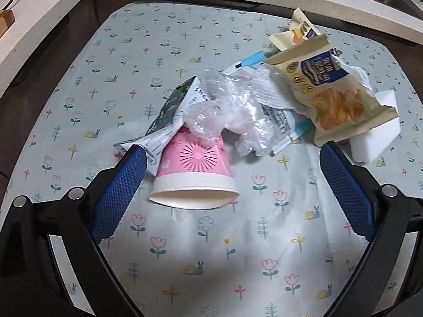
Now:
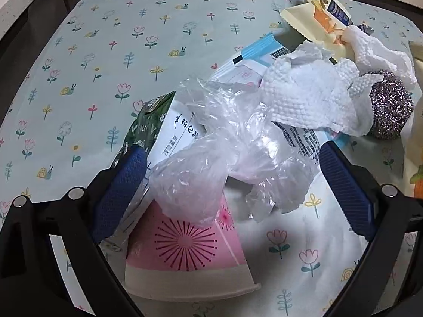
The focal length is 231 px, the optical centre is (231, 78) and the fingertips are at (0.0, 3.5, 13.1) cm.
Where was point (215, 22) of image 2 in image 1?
[222, 41]
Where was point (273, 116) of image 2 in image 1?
[257, 98]
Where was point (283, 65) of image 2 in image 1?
[266, 69]
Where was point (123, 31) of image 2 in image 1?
[153, 41]
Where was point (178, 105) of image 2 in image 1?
[198, 83]
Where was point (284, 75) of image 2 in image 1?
[266, 75]
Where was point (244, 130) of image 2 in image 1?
[238, 99]
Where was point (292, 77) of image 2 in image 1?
[272, 76]
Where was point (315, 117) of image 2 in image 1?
[284, 102]
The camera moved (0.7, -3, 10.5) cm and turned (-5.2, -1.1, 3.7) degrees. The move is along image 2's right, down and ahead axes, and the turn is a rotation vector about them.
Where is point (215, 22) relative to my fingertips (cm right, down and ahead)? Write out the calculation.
Match in image 1: (222, 41)
Lens distortion: small
Corrected for the turn = (222, 41) rotated by (5.2, 1.1, -3.7) degrees = (223, 20)
Parallax in x = 223 - 215 = 8 px, too small to triangulate
Estimated depth ≈ 29.4 cm
Right of the camera ≈ -2.0 cm
Down from the camera ≈ -7.3 cm
From the fingertips = (right, down, depth) - fingertips = (-2.0, -7.3, 29.4) - (0.0, 3.5, 13.1) = (-2.0, -10.8, 16.3) cm
Between the fingers? no
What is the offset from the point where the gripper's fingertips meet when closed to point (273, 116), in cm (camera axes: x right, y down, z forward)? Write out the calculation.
Match in image 1: (257, 98)
Lens distortion: small
Corrected for the turn = (257, 98) rotated by (5.2, 1.1, -3.7) degrees = (262, 75)
Parallax in y = 75 - 116 = -41 px
Pixels from centre = 75 - 78 = -3 px
Depth = (focal length * move down - pixels from centre * move ahead) / parallax = (231 * (-3) - (-3) * 10.5) / (-41) = (-693 - (-31.5)) / (-41) = -661.5 / (-41) = 16.1 cm
Right of the camera = (x - centre x) * depth / focal length = (273 - 231) * 16.1 / 231 = 2.9 cm
Down from the camera = (y - centre y) * depth / focal length = (116 - 78) * 16.1 / 231 = 2.6 cm
From the fingertips = (right, down, depth) - fingertips = (2.9, 2.6, 16.1) - (0.0, 3.5, 13.1) = (2.9, -0.9, 3.0) cm
Between the fingers? no
